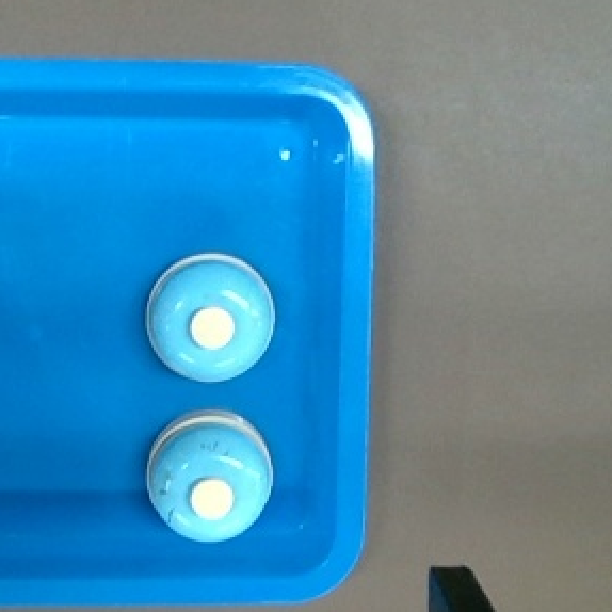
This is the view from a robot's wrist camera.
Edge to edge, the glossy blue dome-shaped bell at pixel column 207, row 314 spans 6 cm.
